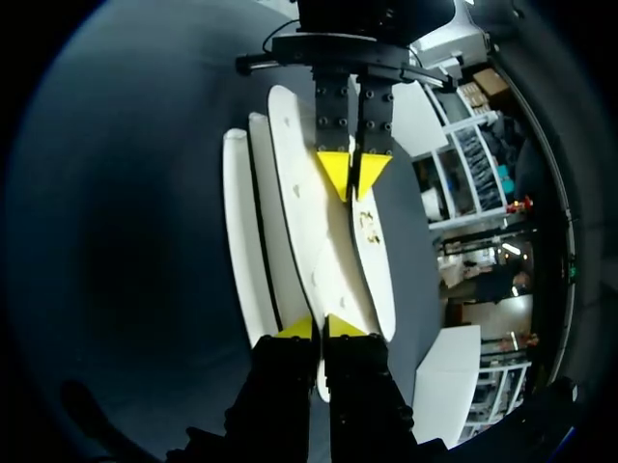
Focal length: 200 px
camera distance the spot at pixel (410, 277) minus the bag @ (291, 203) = 27.1 cm
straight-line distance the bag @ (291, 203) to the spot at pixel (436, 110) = 324.4 cm
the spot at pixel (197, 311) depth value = 10.7 cm
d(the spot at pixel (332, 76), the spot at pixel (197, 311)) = 17.5 cm
